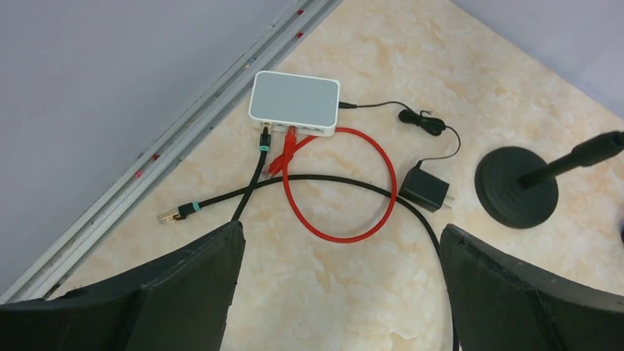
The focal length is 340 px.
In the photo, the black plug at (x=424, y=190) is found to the right of the gripper.
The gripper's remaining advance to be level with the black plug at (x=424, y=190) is 173 mm.
